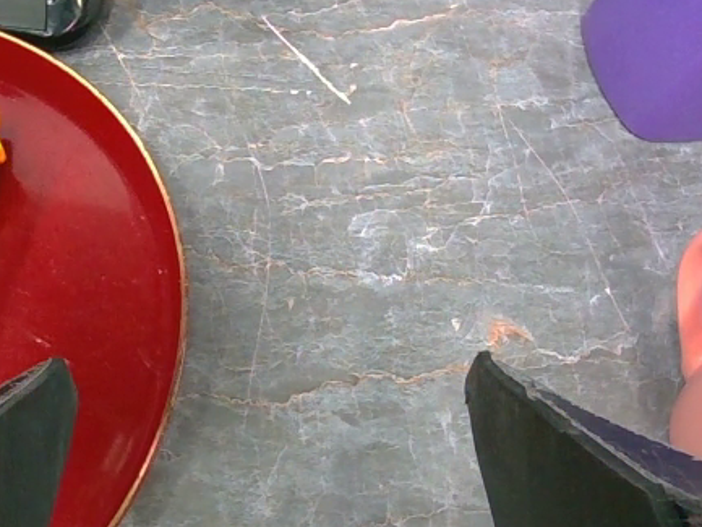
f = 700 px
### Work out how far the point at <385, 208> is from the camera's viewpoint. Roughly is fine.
About 330 millimeters.

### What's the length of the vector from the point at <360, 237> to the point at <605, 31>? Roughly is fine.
About 166 millimeters.

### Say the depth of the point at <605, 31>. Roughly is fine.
About 368 millimeters.

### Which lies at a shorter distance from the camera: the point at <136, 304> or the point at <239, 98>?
The point at <136, 304>.

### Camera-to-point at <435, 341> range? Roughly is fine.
About 306 millimeters.

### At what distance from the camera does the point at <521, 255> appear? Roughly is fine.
About 329 millimeters.

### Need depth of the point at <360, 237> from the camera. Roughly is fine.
About 322 millimeters.

